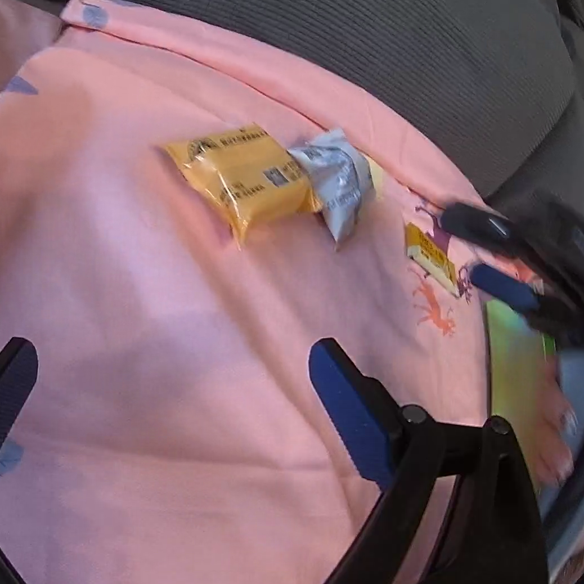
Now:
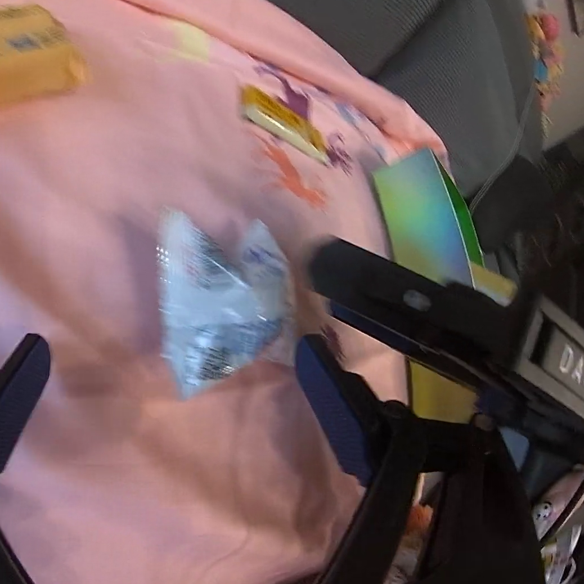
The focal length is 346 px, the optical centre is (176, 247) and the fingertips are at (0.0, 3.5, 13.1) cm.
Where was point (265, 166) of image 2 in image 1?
[420, 302]
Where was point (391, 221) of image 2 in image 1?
[494, 344]
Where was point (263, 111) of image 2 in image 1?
[421, 251]
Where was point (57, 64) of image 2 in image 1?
[298, 198]
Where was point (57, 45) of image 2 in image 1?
[299, 181]
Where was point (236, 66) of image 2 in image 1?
[402, 203]
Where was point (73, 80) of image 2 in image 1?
[301, 211]
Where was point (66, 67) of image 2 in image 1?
[303, 202]
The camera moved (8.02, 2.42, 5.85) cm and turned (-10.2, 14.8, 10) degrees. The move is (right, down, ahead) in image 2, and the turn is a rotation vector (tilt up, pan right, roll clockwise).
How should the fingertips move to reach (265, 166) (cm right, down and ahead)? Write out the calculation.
Match in image 1: (420, 302)
Lens distortion: too large to triangulate
Depth by eye: about 23.1 cm
Right of the camera: about 6.2 cm
Down from the camera: about -5.6 cm
From the fingertips = (right, down, depth) - fingertips = (6.2, -5.6, 23.1) - (0.0, 3.5, 13.1) = (6.2, -9.1, 10.0) cm
Between the fingers? no
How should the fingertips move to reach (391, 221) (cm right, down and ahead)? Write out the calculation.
Match in image 1: (494, 344)
Lens distortion: too large to triangulate
Depth by eye: about 27.6 cm
Right of the camera: about 20.0 cm
Down from the camera: about -2.3 cm
From the fingertips = (right, down, depth) - fingertips = (20.0, -2.3, 27.6) - (0.0, 3.5, 13.1) = (20.0, -5.8, 14.5) cm
Between the fingers? no
